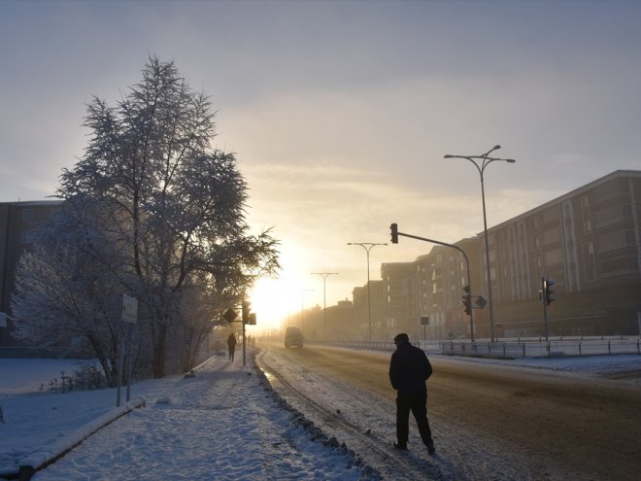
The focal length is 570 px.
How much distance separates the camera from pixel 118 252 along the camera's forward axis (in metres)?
21.3

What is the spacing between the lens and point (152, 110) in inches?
902

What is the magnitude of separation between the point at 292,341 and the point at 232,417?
58.0 meters

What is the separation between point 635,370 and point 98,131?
2235 centimetres

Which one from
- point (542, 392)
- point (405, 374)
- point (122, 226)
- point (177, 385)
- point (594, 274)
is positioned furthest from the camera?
point (594, 274)

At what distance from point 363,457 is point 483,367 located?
1924 centimetres

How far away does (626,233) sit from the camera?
68708mm

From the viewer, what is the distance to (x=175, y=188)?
75.9 ft

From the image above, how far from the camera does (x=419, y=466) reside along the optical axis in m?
7.21

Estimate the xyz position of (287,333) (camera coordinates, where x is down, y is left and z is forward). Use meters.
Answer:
(11.77, 4.12, 71.45)

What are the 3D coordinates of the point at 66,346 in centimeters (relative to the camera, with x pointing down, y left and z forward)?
(505, 1213, 2688)

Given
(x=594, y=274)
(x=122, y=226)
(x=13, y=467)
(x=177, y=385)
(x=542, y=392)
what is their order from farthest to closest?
(x=594, y=274)
(x=122, y=226)
(x=177, y=385)
(x=542, y=392)
(x=13, y=467)

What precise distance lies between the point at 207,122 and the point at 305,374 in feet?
38.7

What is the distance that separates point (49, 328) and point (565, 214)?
243 ft

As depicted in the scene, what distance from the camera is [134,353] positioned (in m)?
24.5

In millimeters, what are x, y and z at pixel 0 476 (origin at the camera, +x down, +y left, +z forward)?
(2843, 3856, 6771)

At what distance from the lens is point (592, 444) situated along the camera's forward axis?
8.29 metres

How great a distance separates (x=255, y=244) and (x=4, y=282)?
54.6 metres

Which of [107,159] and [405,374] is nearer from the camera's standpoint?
[405,374]

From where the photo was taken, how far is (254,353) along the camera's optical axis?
53.2m

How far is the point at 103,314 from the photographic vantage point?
21.8 m

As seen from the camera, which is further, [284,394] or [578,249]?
[578,249]

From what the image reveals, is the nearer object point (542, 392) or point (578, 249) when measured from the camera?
point (542, 392)
